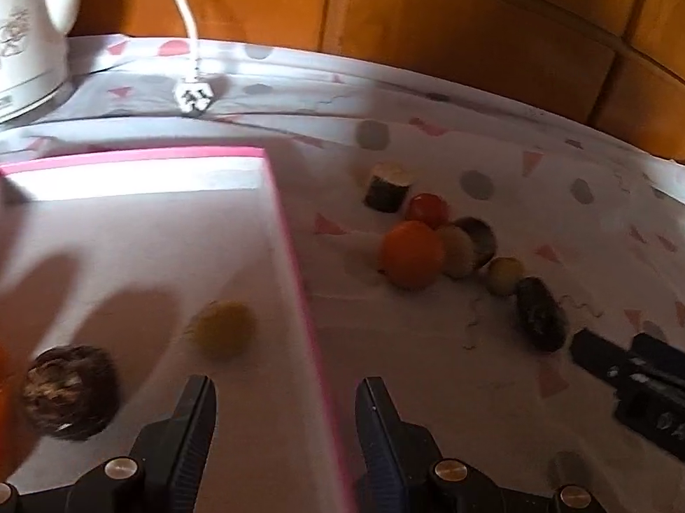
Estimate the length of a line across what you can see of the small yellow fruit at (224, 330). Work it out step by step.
Real span: about 2.9 cm
Edge pixels: (188, 329), (254, 332)
Span in the image = sqrt((254 - 188)^2 + (332 - 329)^2) = 66 px
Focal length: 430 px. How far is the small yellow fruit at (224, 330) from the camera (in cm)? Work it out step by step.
Distance = focal length * real span / span in the image = 430 * 2.9 / 66 = 18.9 cm
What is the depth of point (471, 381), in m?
0.205
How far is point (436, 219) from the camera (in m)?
0.276
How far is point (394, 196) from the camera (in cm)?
28.6
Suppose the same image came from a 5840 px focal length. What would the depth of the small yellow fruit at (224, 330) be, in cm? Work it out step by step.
Distance = focal length * real span / span in the image = 5840 * 2.9 / 66 = 256.6 cm
